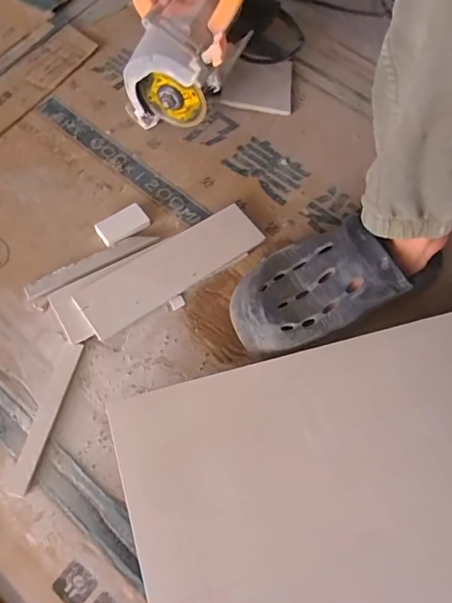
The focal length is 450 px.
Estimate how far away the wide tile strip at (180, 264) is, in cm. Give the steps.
Edge pixels: (85, 319), (249, 219)
Physical span ≈ 22.5 cm
Span in pixels = √((249 - 85)² + (319 - 219)²) = 192 px
Depth = focal length · physical span / span in pixels = 450 · 22.5 / 192 = 52.7 cm
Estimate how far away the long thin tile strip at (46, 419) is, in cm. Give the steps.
Edge pixels: (70, 343), (10, 495)
Physical span ≈ 16.9 cm
Span in pixels = √((70 - 10)² + (495 - 343)²) = 163 px
Depth = focal length · physical span / span in pixels = 450 · 16.9 / 163 = 46.7 cm
